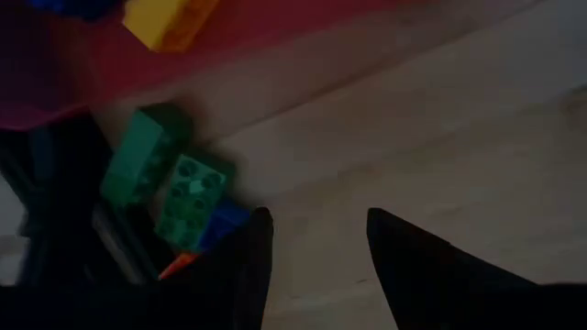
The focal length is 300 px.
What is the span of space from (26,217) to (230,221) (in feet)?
0.377

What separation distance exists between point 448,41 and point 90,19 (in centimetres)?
20.7

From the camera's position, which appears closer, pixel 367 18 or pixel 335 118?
pixel 367 18

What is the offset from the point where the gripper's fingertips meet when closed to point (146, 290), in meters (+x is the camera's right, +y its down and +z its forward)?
(-0.028, -0.005, -0.075)

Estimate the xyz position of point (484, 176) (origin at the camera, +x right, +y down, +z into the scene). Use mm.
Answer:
(112, 5, 174)

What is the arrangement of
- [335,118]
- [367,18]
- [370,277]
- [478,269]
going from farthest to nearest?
[370,277] > [335,118] > [367,18] > [478,269]

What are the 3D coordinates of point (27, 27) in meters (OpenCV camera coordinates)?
(-0.160, -0.083, 0.176)

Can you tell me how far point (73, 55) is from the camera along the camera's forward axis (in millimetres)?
187

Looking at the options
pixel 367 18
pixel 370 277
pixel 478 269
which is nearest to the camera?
pixel 478 269

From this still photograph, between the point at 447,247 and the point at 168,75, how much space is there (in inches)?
7.18

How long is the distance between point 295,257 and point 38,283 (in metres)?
0.190

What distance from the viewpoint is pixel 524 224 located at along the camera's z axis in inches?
7.06

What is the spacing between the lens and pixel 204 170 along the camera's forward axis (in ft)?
0.608

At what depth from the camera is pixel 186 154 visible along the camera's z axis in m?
0.186

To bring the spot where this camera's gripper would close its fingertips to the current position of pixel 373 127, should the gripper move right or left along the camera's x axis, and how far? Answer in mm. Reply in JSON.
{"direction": "right", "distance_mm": 36}

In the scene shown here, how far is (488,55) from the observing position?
0.506 feet

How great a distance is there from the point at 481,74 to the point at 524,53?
2.1cm

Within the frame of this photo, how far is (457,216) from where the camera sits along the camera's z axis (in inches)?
7.28

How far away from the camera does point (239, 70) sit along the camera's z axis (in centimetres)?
17.9

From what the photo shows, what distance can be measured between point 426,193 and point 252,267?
0.144 metres

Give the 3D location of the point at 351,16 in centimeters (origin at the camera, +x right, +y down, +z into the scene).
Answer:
(3.0, -8.1, 15.9)

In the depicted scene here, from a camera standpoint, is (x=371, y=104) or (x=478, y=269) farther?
(x=371, y=104)

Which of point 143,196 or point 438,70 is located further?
point 143,196

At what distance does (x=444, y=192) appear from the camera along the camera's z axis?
181 millimetres

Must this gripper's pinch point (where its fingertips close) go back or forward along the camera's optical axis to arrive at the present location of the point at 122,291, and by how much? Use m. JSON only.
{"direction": "back", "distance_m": 0.075}

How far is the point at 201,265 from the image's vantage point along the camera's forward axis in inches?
2.42

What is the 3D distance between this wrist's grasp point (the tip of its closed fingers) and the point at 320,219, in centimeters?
9.4
